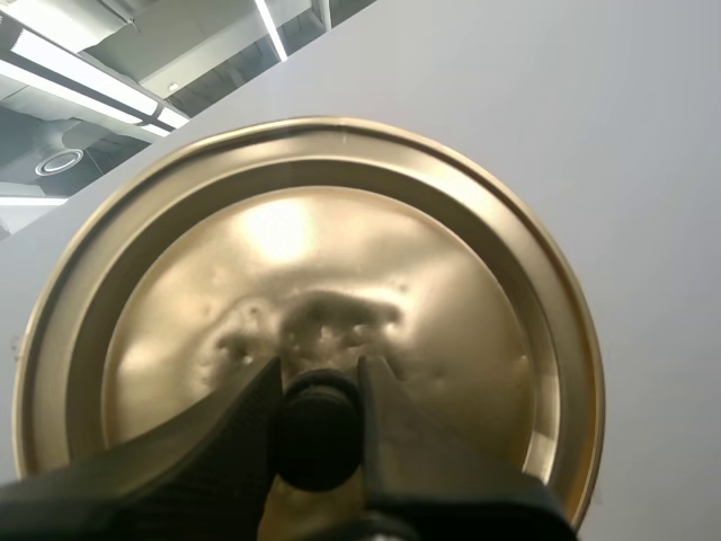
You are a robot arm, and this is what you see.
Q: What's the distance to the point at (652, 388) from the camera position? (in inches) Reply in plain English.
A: The point at (652, 388) has a depth from the camera of 11.7 inches.
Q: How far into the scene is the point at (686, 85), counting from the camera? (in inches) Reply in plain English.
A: The point at (686, 85) sits 13.6 inches from the camera.
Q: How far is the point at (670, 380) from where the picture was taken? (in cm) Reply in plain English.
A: The z-distance from the camera to the point at (670, 380) is 29.7 centimeters.
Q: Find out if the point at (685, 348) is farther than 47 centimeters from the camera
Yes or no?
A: No.
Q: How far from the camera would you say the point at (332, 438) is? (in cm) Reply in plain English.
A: The range from the camera to the point at (332, 438) is 11.2 centimeters.
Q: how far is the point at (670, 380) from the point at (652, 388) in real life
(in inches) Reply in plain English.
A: The segment joining the point at (652, 388) and the point at (670, 380) has a length of 0.5 inches.
